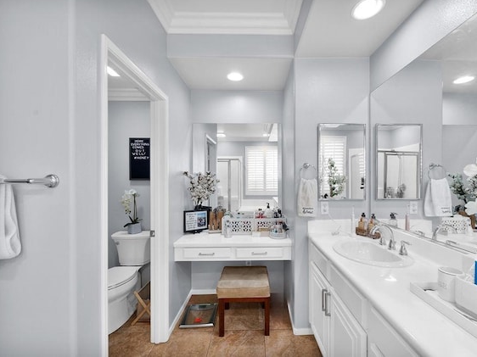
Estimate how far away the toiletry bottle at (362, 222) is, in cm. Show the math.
Edges: (362, 212), (361, 229)
Real size ≈ 14.0 cm
Size in pixels = √((362 − 361)² + (229 − 212)²) = 17 px
Focal length ≈ 230 px
Depth = focal length × real size ÷ size in pixels = 230 × 14.0 ÷ 17 = 189.4 cm
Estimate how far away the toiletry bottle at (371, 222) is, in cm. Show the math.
Edges: (374, 214), (368, 231)
Real size ≈ 14.4 cm
Size in pixels = √((374 − 368)² + (231 − 214)²) = 18 px
Depth = focal length × real size ÷ size in pixels = 230 × 14.4 ÷ 18 = 184.0 cm
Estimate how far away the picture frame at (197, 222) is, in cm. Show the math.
Edges: (183, 220), (208, 220)
Real size ≈ 26.6 cm
Size in pixels = 208 − 183 = 25 px
Depth = focal length × real size ÷ size in pixels = 230 × 26.6 ÷ 25 = 244.7 cm
